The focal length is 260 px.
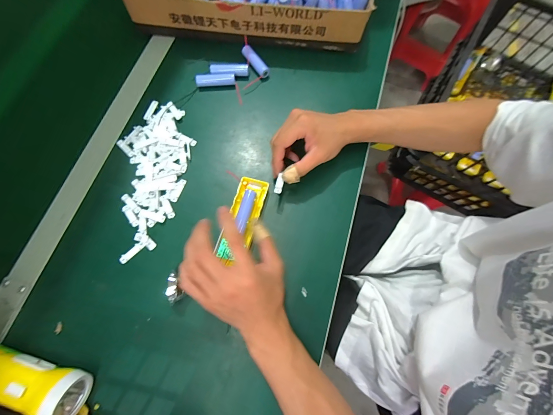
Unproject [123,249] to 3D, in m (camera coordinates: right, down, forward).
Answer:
(-0.217, 0.059, 0.371)

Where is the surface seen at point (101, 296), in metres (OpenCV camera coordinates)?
(-0.238, 0.121, 0.355)

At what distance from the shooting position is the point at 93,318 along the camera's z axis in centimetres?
34.7

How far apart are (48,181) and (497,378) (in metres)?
1.21

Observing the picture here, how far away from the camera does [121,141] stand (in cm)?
42.3

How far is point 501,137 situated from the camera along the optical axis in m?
0.36

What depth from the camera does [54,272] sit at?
0.36m

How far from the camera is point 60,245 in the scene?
1.205 feet

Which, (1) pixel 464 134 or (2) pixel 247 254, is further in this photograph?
(1) pixel 464 134

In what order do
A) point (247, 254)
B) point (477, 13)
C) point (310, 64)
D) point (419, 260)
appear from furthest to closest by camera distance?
point (477, 13)
point (310, 64)
point (419, 260)
point (247, 254)

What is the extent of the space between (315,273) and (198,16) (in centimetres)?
46.2

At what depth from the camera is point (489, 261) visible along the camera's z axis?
0.35 metres

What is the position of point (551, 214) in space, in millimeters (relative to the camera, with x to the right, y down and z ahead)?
(293, 7, 278)

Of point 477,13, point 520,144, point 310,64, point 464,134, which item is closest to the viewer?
point 520,144

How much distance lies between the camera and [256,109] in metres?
0.46

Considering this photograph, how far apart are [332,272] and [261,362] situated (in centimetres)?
14.9

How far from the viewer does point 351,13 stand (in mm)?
417

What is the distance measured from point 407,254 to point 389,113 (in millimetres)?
232

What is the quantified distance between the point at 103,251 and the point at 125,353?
13.9 centimetres

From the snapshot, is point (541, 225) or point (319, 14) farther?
point (319, 14)

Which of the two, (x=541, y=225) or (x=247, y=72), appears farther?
(x=247, y=72)

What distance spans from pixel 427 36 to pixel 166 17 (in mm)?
1684

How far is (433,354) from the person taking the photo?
0.31 metres
